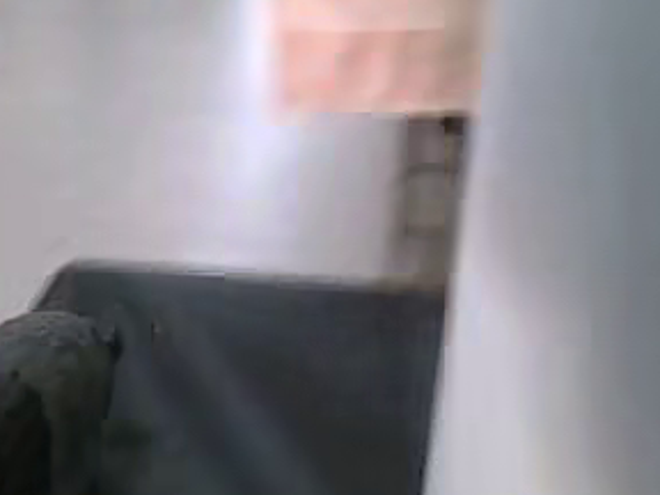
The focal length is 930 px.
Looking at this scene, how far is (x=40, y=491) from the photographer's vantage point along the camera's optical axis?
75 millimetres

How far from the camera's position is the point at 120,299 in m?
0.396

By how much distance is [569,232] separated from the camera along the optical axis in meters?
0.064

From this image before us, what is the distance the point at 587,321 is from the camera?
6.4cm

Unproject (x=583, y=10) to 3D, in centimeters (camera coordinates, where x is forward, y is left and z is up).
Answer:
(6.3, -1.7, 1.6)

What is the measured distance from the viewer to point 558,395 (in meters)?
0.067

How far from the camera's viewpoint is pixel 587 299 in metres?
0.064

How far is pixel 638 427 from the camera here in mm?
63

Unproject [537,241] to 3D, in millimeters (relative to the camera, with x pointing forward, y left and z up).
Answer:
(67, -15, 0)

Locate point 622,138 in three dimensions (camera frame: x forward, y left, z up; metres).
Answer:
(0.060, -0.019, 0.007)

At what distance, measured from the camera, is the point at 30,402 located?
0.070 metres

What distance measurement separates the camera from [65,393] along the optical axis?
72 millimetres
